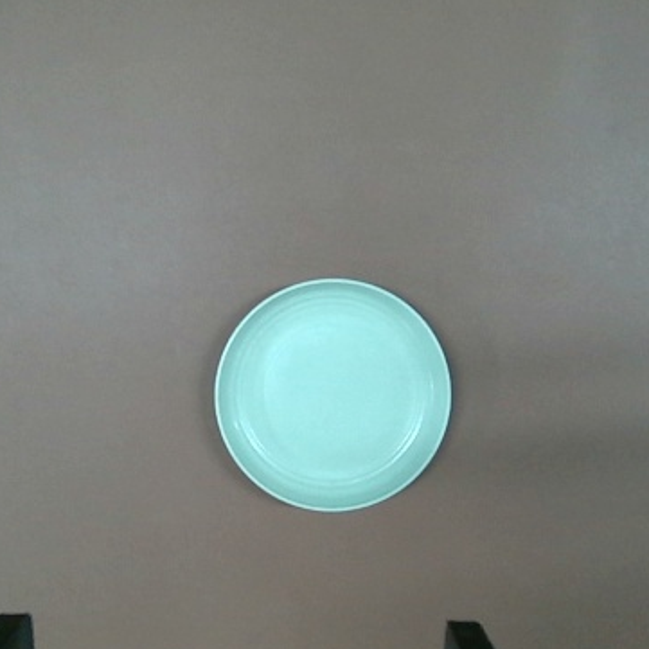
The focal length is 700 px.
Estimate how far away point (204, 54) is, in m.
0.575
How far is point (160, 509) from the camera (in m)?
0.634
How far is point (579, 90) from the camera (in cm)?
57.6
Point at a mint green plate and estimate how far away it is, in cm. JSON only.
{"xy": [331, 398], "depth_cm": 61.2}
